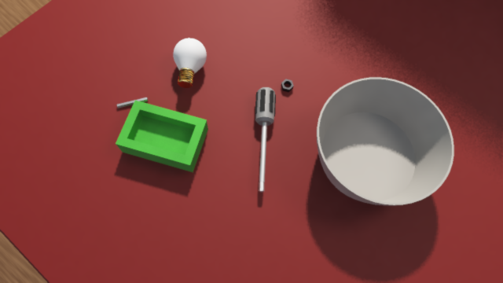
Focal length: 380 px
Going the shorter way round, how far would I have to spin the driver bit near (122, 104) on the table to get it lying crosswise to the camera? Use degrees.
17
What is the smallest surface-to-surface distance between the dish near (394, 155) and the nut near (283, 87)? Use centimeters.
5.9
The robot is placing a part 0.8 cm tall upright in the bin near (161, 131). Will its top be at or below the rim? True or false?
true
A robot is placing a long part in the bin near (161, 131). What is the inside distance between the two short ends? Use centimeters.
6.3
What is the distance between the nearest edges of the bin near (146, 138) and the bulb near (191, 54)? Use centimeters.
3.5
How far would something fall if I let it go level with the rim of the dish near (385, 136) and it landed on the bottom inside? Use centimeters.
5.2
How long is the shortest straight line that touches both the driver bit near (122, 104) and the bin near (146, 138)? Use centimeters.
0.8
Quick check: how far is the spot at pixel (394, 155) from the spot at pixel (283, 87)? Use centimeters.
14.6
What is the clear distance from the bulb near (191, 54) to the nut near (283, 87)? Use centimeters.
9.2
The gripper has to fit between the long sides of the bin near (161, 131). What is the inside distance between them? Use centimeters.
3.5
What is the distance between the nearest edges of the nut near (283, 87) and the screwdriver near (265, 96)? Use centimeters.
1.4
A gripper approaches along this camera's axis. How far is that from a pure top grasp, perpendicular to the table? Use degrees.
22
